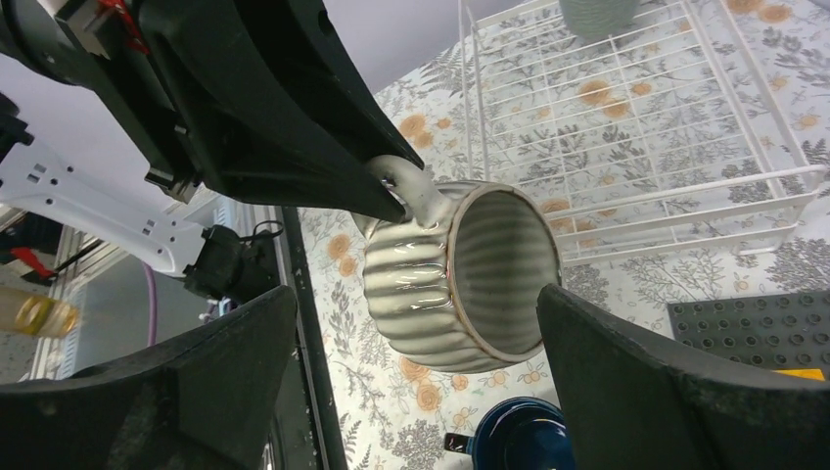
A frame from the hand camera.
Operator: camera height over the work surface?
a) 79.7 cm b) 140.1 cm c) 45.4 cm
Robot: c
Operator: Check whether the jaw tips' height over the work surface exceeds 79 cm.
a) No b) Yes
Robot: a
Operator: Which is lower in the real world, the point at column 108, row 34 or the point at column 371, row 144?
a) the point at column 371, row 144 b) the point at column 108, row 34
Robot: a
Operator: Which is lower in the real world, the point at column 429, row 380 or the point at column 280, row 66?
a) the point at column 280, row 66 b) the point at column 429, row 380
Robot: b
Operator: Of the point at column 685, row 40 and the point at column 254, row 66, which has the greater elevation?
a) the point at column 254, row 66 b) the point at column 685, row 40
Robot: a
